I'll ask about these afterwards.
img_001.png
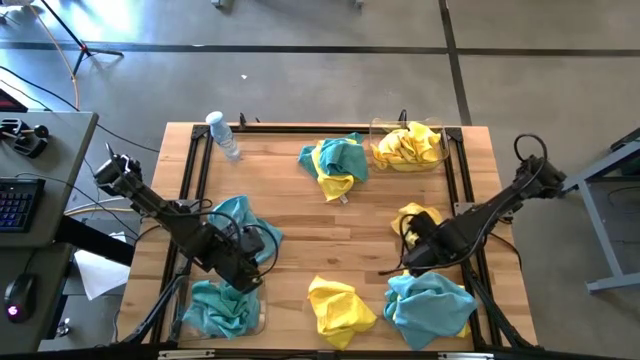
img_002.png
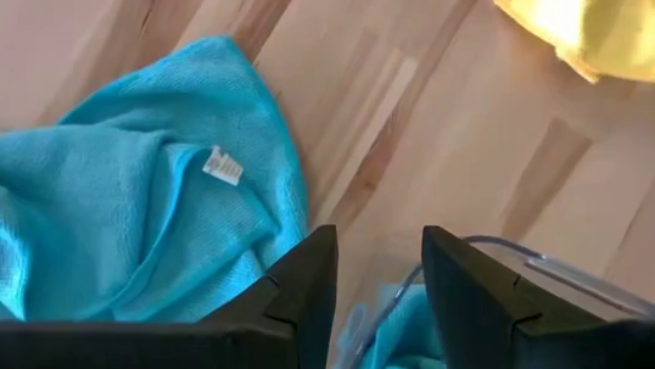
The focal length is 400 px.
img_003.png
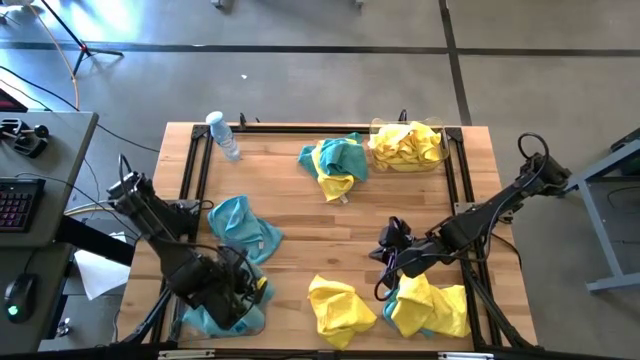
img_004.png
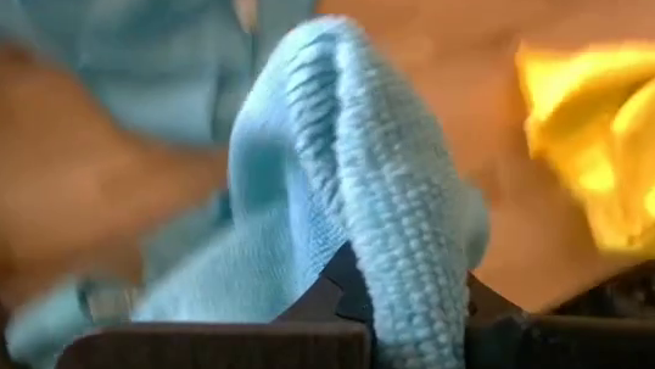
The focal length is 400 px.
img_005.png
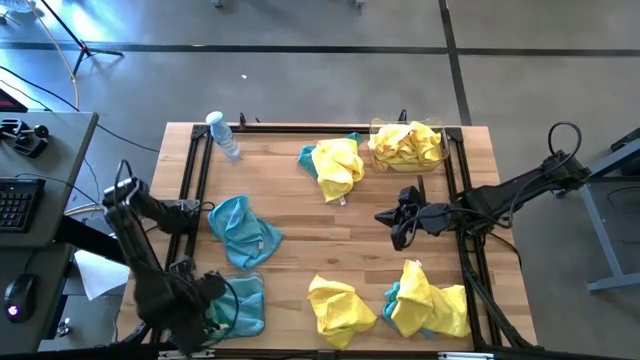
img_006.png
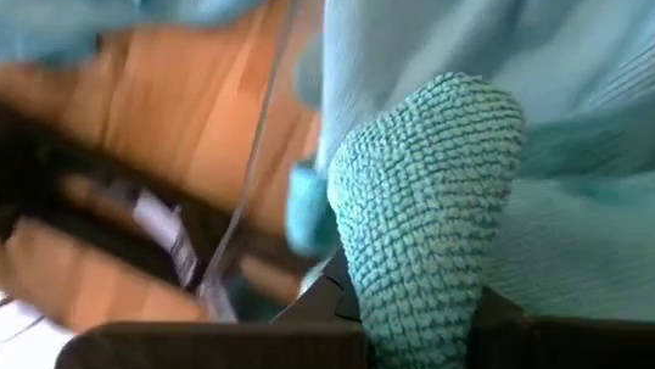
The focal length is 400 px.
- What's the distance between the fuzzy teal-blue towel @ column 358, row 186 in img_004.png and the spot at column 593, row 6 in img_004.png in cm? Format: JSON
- {"estimate_cm": 33.1}
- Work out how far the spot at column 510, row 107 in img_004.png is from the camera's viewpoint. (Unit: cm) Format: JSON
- {"estimate_cm": 29.8}
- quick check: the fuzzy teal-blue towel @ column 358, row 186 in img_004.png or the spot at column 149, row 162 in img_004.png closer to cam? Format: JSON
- {"estimate": "fuzzy teal-blue towel @ column 358, row 186 in img_004.png"}
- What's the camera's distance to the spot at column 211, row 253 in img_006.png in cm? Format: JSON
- {"estimate_cm": 24.3}
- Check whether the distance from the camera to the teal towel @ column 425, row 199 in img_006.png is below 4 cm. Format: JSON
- {"estimate": false}
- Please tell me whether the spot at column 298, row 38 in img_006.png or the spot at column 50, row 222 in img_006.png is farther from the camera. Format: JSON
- {"estimate": "spot at column 50, row 222 in img_006.png"}
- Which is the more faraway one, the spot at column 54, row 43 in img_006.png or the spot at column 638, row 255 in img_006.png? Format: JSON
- {"estimate": "spot at column 54, row 43 in img_006.png"}
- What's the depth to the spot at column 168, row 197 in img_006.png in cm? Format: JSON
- {"estimate_cm": 27.9}
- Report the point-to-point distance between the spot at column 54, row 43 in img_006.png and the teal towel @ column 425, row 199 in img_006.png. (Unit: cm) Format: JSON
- {"estimate_cm": 28.0}
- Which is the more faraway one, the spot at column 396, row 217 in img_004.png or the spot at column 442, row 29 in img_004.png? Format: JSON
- {"estimate": "spot at column 442, row 29 in img_004.png"}
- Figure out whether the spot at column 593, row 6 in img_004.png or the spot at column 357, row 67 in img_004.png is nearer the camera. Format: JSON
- {"estimate": "spot at column 357, row 67 in img_004.png"}
